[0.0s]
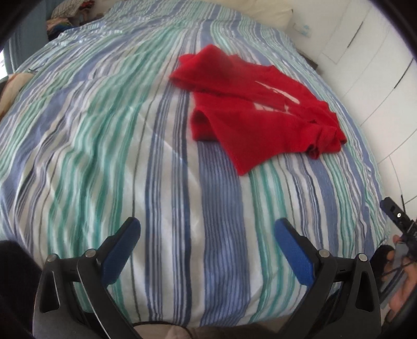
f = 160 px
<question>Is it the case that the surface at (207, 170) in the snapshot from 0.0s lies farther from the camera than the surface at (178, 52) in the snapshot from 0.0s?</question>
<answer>no</answer>
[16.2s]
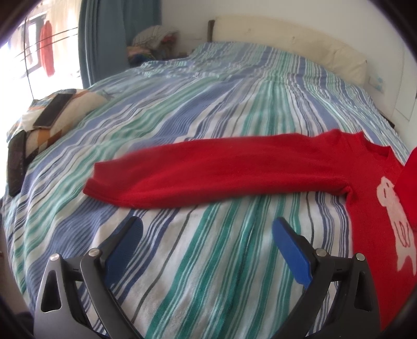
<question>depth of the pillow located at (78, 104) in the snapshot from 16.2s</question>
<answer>~30.6 centimeters</answer>
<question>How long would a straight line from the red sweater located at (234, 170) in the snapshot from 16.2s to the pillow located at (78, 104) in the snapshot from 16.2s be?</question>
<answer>~44.5 centimeters</answer>
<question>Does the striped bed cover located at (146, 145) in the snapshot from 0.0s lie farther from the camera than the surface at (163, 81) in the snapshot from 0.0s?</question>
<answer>no</answer>
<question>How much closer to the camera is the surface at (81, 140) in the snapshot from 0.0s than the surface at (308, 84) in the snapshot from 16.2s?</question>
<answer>53.9 centimeters</answer>
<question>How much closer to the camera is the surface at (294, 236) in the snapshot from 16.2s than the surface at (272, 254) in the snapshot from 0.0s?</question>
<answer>7.8 centimeters</answer>
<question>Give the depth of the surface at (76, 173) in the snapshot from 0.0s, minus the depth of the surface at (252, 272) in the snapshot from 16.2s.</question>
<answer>4.1 centimeters</answer>
